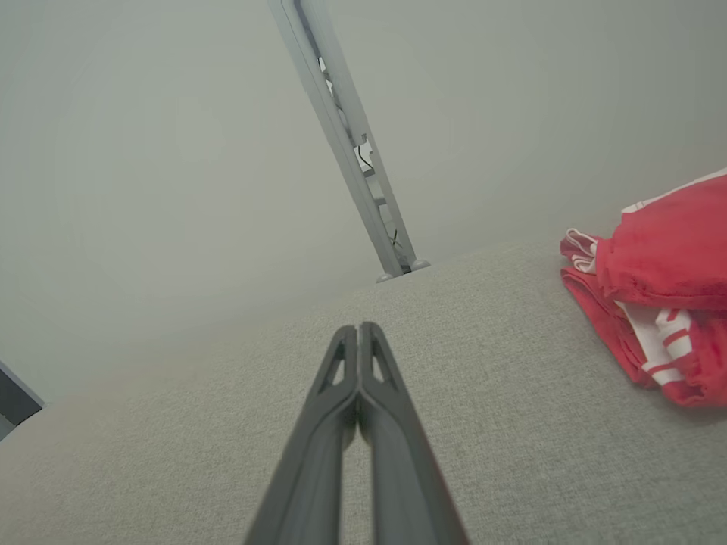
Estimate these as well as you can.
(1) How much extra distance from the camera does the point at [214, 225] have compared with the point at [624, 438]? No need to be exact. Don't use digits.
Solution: Fifty-six centimetres
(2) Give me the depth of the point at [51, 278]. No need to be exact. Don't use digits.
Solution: Seventy-seven centimetres
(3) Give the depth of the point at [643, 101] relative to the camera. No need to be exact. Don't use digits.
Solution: Sixty-one centimetres
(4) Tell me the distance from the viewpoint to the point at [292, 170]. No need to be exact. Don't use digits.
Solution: Sixty-nine centimetres
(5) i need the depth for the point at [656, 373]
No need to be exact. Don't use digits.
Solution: Nineteen centimetres
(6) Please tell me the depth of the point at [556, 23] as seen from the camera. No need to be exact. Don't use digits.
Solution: Fifty-eight centimetres
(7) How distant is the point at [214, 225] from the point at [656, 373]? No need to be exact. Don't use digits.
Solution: Seventy-one centimetres
